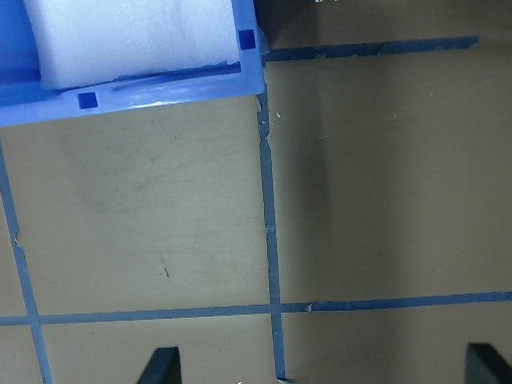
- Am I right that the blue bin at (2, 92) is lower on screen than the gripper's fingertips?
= no
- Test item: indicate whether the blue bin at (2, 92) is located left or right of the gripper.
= left
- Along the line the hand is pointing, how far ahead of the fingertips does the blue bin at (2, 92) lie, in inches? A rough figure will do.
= 7
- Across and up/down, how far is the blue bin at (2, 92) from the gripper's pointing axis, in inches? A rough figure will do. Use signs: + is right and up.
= (-8, 4)
